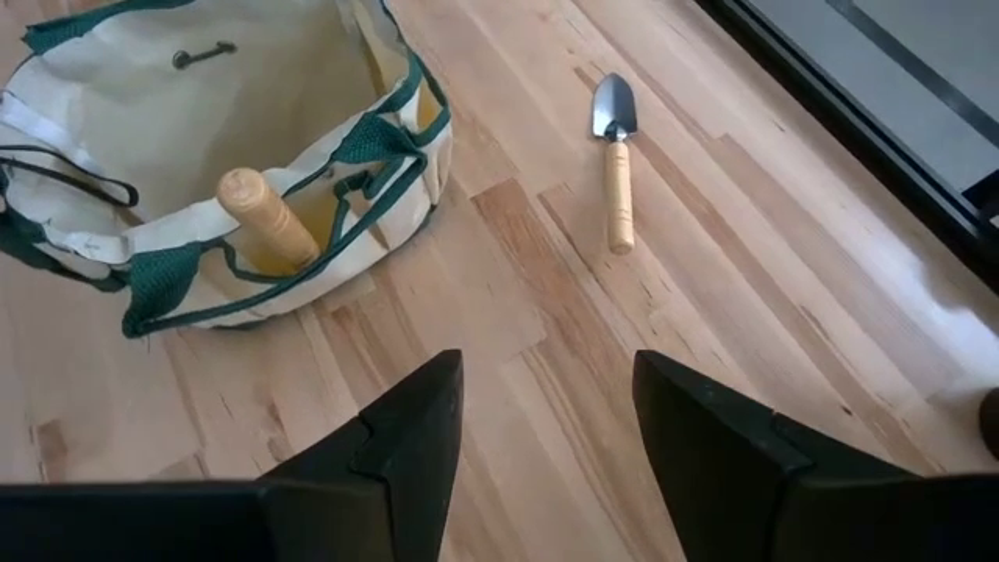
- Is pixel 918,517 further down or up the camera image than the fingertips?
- down
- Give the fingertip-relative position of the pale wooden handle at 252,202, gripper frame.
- 9.6 cm left, 2.1 cm up and 7.0 cm forward
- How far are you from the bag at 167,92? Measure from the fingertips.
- 28.8 cm
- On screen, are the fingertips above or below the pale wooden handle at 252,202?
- below
